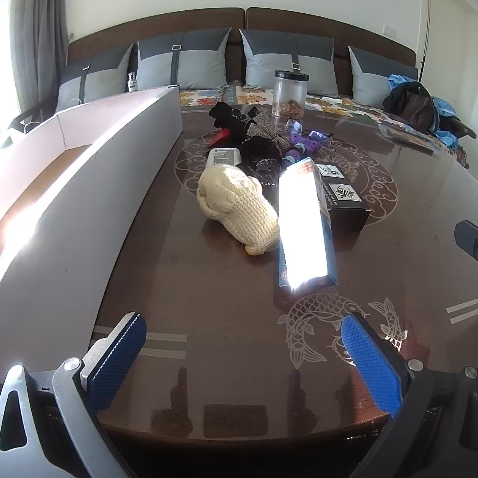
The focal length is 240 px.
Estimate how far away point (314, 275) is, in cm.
15.7
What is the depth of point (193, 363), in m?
0.15
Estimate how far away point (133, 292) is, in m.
0.18
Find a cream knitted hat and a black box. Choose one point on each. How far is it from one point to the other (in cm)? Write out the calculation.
Cream knitted hat: pixel (229, 196), depth ≈ 20.7 cm
Black box: pixel (347, 210), depth ≈ 21.3 cm
Offset across the image ≈ 11.6 cm
Depth offset = 21.3 - 20.7 = 0.6 cm
Distance = √(offset across the image² + depth offset²) = √(11.6² + 0.6²) = 11.6 cm
